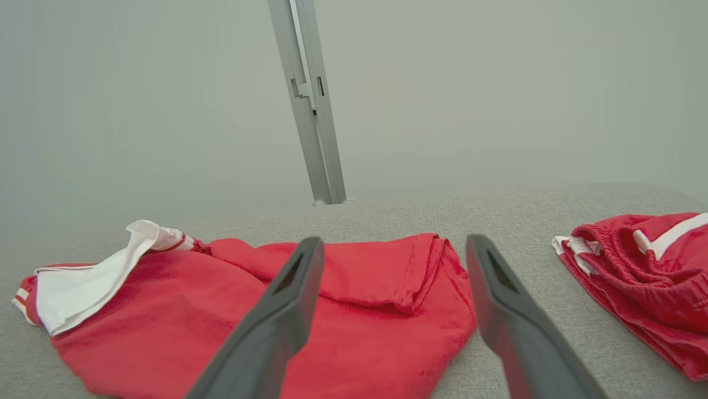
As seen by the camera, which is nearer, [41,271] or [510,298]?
[510,298]

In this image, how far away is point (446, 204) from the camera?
17.50 inches

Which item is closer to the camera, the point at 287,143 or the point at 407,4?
the point at 407,4

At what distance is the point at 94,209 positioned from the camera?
2.956 ft

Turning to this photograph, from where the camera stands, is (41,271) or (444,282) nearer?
(444,282)

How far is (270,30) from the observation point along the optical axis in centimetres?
69.4

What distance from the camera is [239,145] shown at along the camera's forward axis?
79.4 cm

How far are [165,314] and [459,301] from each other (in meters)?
0.228

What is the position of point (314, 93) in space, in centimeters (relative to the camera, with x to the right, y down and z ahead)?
(-7.6, -20.7, 72.5)

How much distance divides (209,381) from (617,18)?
81.5 cm

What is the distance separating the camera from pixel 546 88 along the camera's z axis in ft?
2.192

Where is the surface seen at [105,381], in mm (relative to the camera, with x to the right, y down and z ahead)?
(-159, 116, 231)

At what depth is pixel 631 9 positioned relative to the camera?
599 mm

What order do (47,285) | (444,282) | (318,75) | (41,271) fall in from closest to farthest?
(444,282)
(47,285)
(41,271)
(318,75)

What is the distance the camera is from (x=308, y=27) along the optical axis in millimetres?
676

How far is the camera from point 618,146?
27.39 inches

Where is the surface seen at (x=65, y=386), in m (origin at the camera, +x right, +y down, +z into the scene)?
(-0.211, 0.136, 0.262)

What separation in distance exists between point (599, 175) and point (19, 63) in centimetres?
122.6

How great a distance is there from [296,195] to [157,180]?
319 mm

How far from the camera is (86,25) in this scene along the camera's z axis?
0.724m

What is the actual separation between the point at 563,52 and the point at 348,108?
0.414 m

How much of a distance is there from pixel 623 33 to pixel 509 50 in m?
0.205

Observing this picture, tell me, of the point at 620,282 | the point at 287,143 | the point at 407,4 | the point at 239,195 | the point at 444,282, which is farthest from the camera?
the point at 239,195
